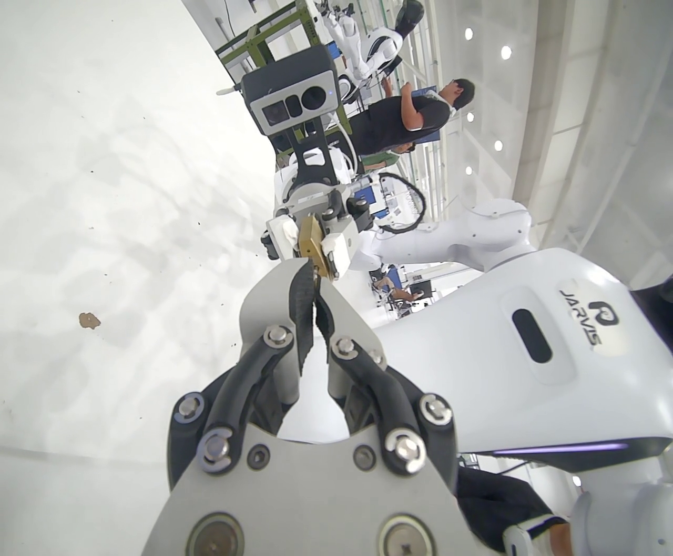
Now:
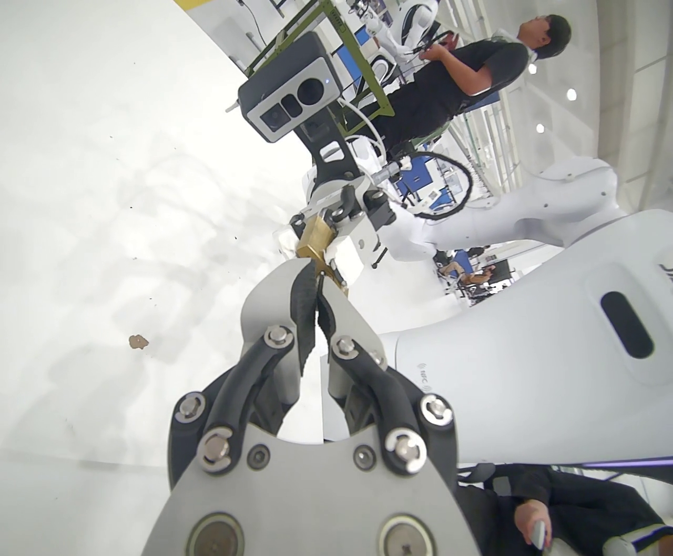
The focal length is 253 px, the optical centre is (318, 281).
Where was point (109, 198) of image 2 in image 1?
[69, 157]
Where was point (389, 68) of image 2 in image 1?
[351, 88]
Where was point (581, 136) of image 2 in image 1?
[500, 182]
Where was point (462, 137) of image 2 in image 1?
[404, 166]
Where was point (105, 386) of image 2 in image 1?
[50, 367]
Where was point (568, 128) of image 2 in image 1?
[491, 174]
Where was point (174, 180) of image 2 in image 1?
[140, 151]
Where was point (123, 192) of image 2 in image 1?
[85, 154]
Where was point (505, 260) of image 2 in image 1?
[428, 280]
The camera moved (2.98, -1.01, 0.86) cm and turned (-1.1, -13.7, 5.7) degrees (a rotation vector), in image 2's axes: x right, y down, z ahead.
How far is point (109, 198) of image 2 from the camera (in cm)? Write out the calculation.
Match in image 1: (69, 157)
Lens distortion: too large to triangulate
Depth by eye ≈ 21.7 cm
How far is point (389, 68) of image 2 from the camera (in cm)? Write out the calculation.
Match in image 1: (351, 88)
Lens distortion: too large to triangulate
Depth by eye ≈ 208.4 cm
